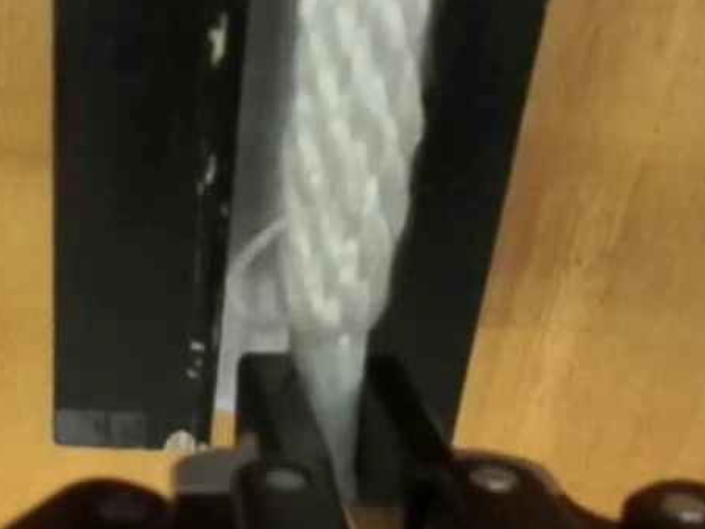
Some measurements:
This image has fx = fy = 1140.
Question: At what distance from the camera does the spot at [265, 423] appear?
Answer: around 147 mm

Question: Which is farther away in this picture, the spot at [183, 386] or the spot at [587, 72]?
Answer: the spot at [587, 72]

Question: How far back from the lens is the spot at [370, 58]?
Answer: around 145 mm

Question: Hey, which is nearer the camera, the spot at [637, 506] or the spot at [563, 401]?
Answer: the spot at [637, 506]

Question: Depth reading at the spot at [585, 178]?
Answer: around 243 mm

